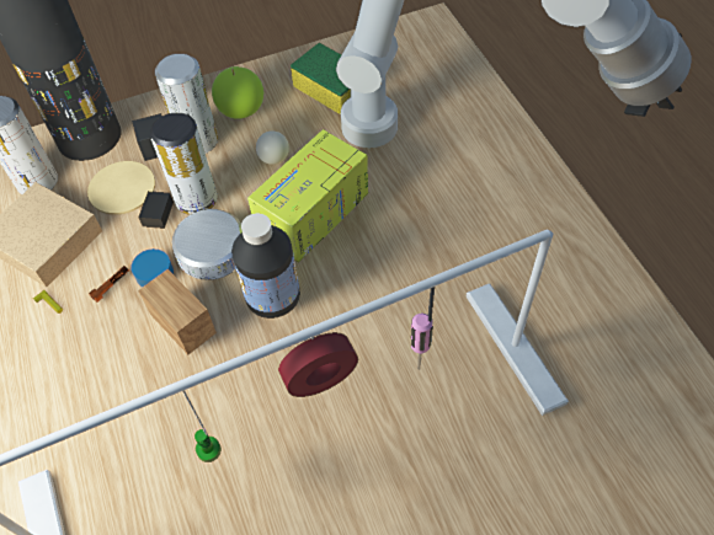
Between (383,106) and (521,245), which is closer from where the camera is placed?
(521,245)

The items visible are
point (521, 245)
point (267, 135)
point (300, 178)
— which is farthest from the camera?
point (267, 135)

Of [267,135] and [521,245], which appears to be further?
[267,135]

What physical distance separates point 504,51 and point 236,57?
0.868 metres

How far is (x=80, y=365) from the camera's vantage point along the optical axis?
0.841 metres

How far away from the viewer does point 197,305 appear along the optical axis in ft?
2.676

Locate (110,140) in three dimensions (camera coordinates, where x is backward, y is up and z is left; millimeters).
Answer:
(-1007, 169, 329)

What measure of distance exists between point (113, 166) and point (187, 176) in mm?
166

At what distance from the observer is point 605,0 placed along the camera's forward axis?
64.0 cm

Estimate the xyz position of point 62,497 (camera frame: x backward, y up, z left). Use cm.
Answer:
(-76.0, -23.1, 29.6)

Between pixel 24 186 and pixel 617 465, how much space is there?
0.767 metres

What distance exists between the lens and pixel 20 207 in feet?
3.024

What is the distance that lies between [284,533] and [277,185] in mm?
381

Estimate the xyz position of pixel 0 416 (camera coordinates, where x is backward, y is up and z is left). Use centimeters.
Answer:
(-81.1, -16.0, 38.2)

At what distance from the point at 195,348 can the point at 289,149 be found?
12.18 inches

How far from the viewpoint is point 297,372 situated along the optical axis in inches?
24.03

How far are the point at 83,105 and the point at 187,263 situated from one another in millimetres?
254

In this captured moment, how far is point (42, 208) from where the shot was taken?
0.919m

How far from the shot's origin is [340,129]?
1023 mm

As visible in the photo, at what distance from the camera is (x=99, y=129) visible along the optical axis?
38.58 inches

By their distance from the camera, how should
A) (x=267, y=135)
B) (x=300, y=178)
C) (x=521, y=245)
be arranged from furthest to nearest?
(x=267, y=135) > (x=300, y=178) > (x=521, y=245)

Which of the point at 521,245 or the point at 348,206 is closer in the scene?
the point at 521,245

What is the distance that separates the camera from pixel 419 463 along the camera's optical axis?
0.768 m
